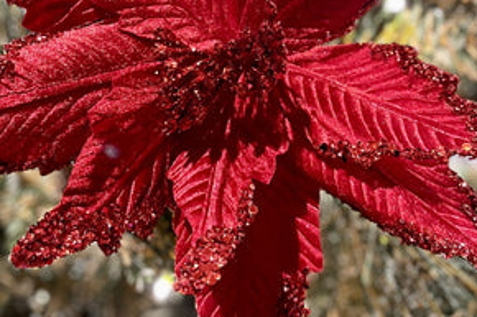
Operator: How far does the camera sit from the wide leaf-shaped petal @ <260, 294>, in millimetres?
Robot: 433mm.
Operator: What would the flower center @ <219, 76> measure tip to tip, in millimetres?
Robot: 50mm.
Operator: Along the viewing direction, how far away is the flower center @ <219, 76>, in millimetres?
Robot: 427mm.
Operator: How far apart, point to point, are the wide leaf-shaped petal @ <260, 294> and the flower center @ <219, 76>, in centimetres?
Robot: 8.5cm.
